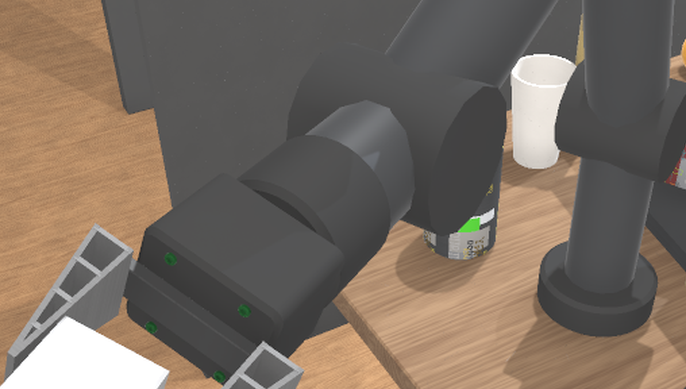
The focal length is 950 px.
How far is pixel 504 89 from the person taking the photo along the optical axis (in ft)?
5.162

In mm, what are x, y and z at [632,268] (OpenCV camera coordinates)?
(247, 63, 800)

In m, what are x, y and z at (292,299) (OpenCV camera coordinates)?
(-0.018, 0.038, 0.345)

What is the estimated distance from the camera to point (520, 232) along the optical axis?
3.051 ft

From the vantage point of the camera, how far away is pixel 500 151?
19.51 inches

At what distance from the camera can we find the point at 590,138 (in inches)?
28.23

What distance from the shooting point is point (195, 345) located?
35.7 cm

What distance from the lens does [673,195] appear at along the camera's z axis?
942 mm

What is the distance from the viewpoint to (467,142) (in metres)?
0.457

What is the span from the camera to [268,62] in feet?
4.357

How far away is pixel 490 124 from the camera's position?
1.552 ft
